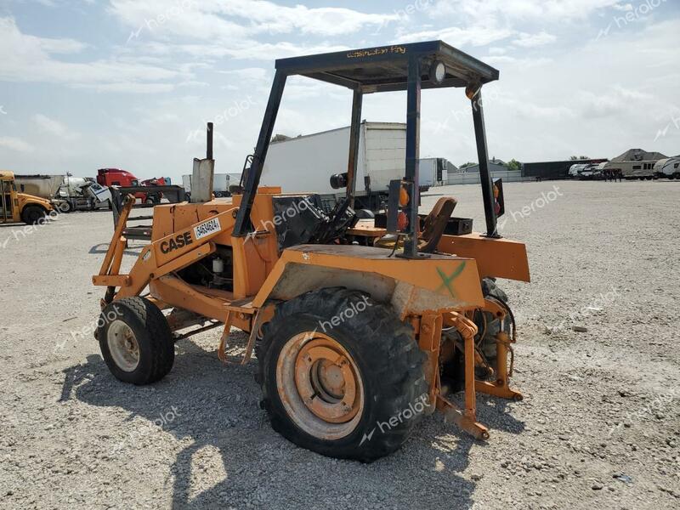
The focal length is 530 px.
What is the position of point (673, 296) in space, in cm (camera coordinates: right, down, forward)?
(449, 55, 718)

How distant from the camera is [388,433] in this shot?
3240mm

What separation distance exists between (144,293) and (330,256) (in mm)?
6018

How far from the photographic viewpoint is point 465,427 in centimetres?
355

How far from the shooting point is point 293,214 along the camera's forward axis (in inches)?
186

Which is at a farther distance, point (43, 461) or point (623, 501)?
point (43, 461)

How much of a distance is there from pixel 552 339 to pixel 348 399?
3203mm

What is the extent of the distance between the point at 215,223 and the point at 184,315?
1141mm

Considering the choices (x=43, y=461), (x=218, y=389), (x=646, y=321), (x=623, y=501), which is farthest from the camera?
(x=646, y=321)

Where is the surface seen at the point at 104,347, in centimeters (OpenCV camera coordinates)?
(-222, 87, 503)

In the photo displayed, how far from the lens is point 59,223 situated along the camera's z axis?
23.4 m

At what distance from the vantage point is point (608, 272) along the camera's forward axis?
8844 mm

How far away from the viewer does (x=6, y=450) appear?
12.5 feet

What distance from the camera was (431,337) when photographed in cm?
358

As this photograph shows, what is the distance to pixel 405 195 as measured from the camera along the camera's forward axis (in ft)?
10.2

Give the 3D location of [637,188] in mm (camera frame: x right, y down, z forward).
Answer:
(17714, -3979, 31844)

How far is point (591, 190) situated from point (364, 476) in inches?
1274

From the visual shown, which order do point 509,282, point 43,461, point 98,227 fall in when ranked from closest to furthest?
point 43,461
point 509,282
point 98,227

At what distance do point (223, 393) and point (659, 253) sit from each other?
9.00 meters

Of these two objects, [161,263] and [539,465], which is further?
[161,263]

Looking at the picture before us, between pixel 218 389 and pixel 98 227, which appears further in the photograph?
pixel 98 227

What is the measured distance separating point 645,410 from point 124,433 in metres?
3.99

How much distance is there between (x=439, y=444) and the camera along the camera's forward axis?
371cm
